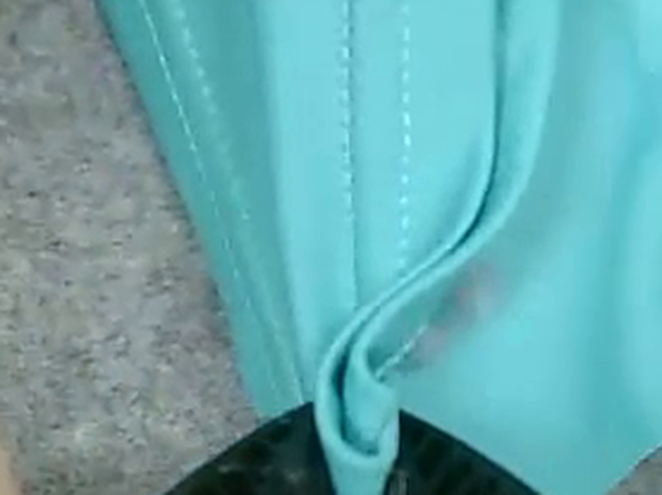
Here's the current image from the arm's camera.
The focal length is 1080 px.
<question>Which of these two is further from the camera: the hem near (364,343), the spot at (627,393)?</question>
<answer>The spot at (627,393).</answer>
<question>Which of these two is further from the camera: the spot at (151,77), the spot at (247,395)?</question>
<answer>The spot at (247,395).</answer>
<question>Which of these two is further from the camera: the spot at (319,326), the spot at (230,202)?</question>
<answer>The spot at (230,202).</answer>
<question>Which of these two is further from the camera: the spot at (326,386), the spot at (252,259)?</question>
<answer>The spot at (252,259).</answer>
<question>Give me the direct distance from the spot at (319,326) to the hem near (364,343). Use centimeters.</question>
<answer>0.7 cm.</answer>
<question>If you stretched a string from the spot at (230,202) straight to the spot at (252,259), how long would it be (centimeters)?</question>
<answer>0.9 cm.</answer>
